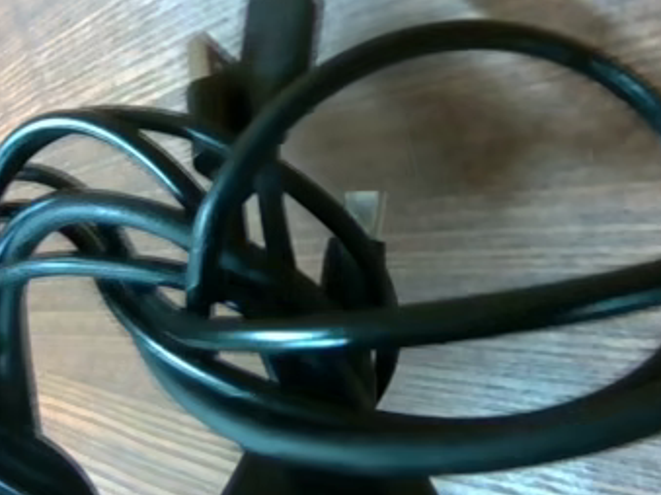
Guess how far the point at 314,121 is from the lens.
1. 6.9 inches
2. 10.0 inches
1
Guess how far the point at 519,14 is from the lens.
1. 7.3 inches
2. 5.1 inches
2
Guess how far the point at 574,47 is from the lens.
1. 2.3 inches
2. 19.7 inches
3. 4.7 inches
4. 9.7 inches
3
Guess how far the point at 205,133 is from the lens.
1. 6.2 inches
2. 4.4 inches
2
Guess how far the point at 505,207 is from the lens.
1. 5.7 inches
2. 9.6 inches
1
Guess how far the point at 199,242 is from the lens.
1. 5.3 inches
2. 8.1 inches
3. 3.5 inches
3
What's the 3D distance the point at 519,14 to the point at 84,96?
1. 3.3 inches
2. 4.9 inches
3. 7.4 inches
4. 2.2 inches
3
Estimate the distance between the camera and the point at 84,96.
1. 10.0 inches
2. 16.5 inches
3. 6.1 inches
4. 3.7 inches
1
